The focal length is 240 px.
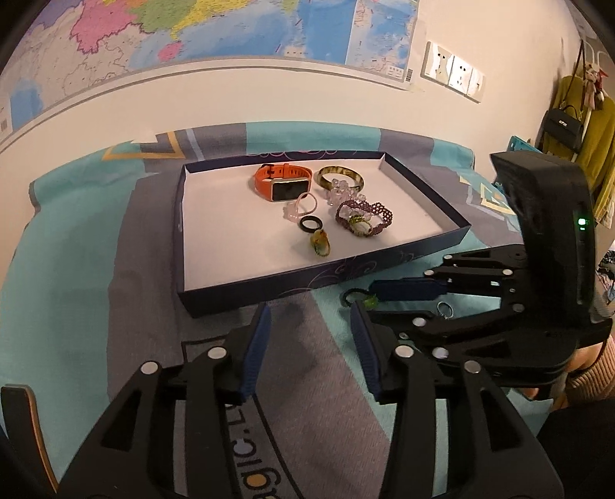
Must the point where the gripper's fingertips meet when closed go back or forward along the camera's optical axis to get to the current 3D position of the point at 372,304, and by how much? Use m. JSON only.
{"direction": "forward", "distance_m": 0.042}

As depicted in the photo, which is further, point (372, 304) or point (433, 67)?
point (433, 67)

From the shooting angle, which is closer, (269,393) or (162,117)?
(269,393)

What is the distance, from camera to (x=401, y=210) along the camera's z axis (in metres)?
0.28

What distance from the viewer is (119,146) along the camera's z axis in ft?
0.81

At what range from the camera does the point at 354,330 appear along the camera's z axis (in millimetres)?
112

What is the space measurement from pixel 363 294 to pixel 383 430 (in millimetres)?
107

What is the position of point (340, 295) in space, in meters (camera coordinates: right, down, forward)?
(0.024, 0.038, 0.181)

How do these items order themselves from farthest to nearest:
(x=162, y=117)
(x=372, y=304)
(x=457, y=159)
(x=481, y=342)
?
(x=457, y=159), (x=162, y=117), (x=372, y=304), (x=481, y=342)

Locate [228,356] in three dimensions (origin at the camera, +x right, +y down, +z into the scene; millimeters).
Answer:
(-29, 39, 75)

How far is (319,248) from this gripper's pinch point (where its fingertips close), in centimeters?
7.9

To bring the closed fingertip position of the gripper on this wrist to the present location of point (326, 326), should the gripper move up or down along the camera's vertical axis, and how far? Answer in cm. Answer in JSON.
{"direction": "down", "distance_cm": 2.1}

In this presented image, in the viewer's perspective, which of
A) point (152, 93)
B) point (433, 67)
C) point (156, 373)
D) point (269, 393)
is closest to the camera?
point (156, 373)

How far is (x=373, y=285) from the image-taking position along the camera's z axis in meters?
0.18

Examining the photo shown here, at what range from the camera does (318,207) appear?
0.26 metres

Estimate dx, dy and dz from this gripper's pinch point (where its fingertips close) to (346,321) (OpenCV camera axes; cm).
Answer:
(2.7, 1.9, 3.5)

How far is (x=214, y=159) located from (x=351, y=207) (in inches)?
6.69

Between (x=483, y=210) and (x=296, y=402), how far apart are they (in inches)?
15.90

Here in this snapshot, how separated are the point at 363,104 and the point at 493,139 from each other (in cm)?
55.4

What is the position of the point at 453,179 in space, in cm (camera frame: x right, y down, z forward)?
(29.2, -13.9, 40.3)

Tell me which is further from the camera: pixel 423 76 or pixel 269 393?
pixel 423 76

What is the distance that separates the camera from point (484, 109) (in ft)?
1.48

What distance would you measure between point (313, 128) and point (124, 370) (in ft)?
1.32

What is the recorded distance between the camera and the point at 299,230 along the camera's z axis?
0.738ft

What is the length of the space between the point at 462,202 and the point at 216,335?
393mm

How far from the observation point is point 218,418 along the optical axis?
1.90 inches

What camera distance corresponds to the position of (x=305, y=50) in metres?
0.27
